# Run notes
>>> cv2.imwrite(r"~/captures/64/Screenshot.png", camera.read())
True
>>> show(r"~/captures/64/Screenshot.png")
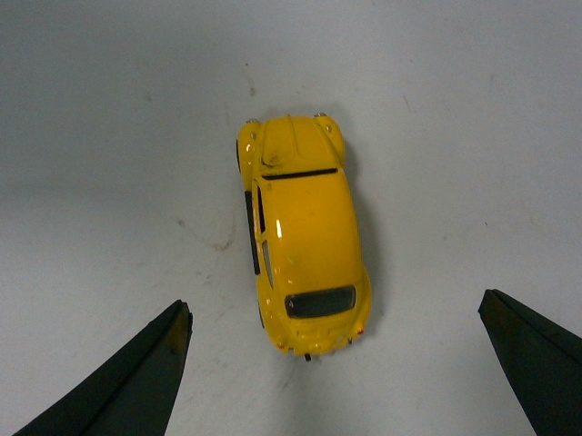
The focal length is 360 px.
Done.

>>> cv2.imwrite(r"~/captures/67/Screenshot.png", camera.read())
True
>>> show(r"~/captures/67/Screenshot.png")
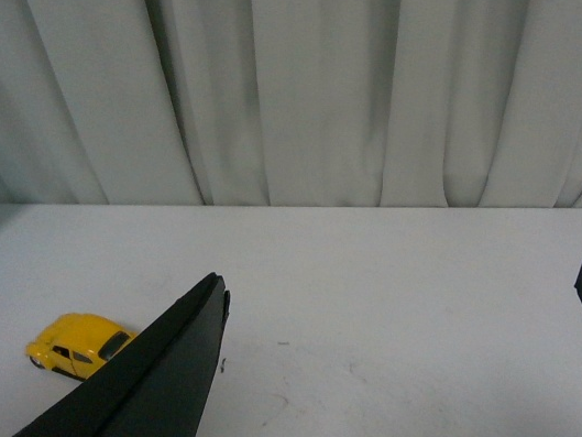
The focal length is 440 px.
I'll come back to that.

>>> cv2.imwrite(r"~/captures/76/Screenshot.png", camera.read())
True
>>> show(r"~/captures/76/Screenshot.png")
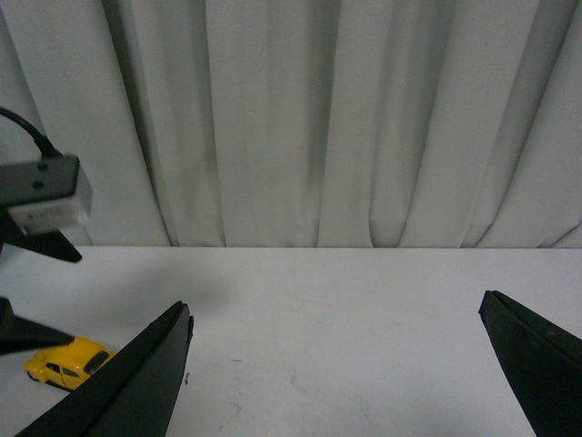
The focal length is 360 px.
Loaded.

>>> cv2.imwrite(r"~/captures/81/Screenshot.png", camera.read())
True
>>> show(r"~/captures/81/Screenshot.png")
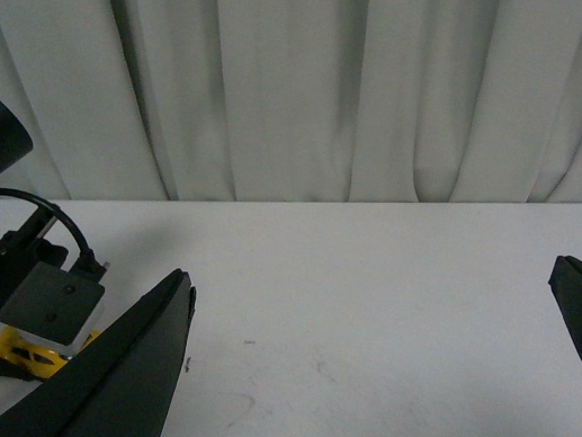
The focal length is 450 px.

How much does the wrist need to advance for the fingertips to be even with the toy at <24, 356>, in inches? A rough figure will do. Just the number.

6

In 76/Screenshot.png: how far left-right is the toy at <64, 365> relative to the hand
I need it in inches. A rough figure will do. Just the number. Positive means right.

-9

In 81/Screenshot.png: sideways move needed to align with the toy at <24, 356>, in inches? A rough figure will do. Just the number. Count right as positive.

-10

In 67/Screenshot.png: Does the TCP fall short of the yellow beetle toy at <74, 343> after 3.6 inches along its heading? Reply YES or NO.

YES

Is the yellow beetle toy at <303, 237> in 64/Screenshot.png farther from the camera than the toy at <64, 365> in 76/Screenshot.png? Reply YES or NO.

NO

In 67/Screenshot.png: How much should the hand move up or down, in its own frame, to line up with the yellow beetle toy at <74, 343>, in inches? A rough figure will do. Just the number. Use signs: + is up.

-9

